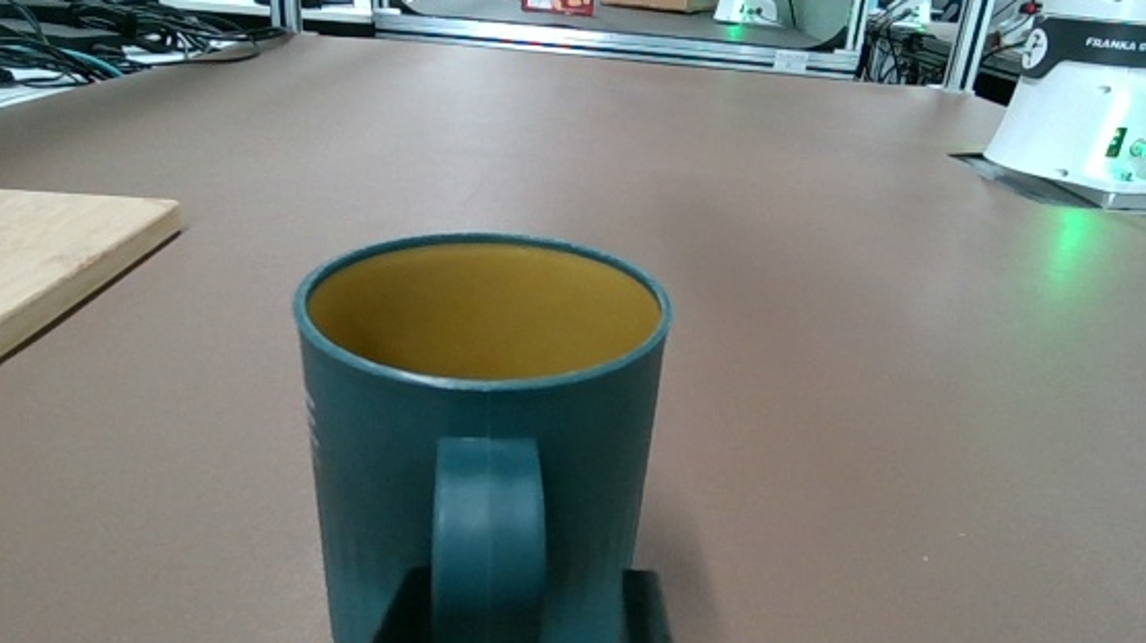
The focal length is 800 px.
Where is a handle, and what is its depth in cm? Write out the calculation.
Pixel: (487, 571)
Edge pixels: (431, 617), (541, 617)
Size in the image = 541 - 431 = 110 px
Actual size ≈ 1.8 cm
Distance from the camera = focal length × actual size / size in the image = 800 × 1.8 / 110 = 13.1 cm
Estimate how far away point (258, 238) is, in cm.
46.4
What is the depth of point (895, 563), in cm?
24.7
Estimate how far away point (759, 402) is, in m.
0.334
